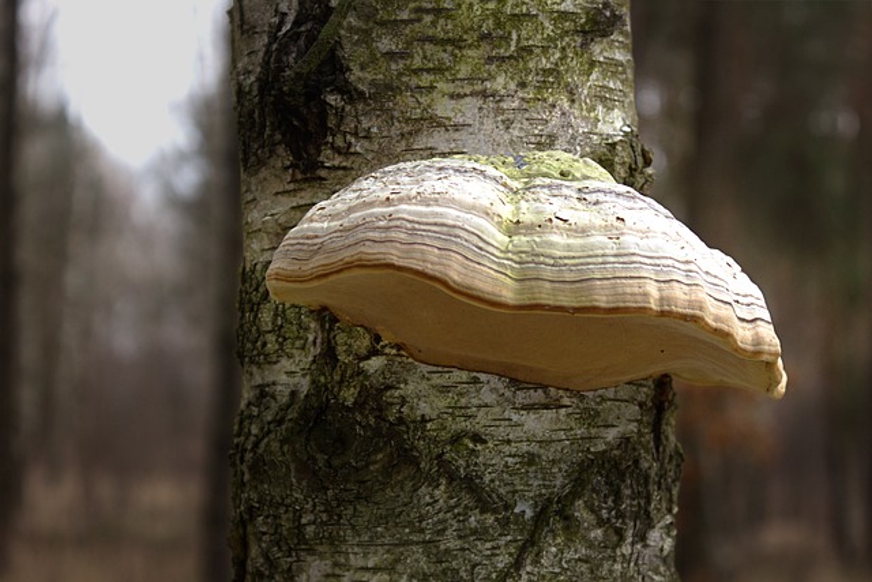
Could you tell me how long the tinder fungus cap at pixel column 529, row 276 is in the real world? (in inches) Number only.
9.1
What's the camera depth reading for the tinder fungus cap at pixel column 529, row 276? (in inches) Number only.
26.1
